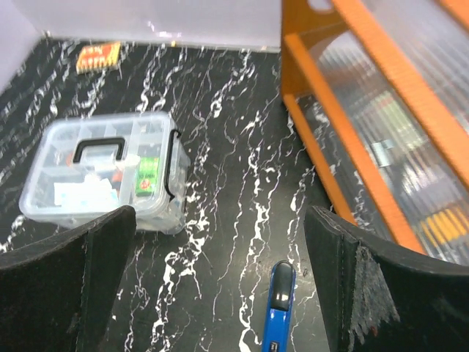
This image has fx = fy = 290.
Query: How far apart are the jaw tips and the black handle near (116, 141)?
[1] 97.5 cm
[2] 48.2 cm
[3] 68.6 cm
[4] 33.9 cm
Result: [4]
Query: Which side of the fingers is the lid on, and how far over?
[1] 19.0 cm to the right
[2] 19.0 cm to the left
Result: [2]
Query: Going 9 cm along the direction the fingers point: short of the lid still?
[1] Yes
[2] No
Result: [1]
